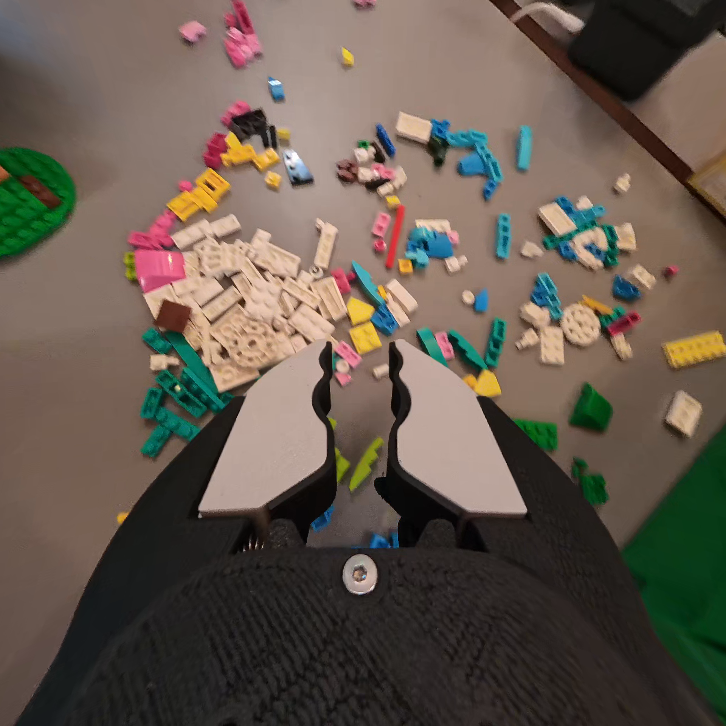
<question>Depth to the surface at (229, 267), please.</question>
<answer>7.2 inches</answer>
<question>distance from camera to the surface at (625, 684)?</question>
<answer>1.6 inches</answer>
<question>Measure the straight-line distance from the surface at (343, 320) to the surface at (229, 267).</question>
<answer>2.9 inches</answer>
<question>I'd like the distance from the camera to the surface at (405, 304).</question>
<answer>7.7 inches</answer>
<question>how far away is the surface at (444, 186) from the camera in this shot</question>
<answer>8.8 inches</answer>
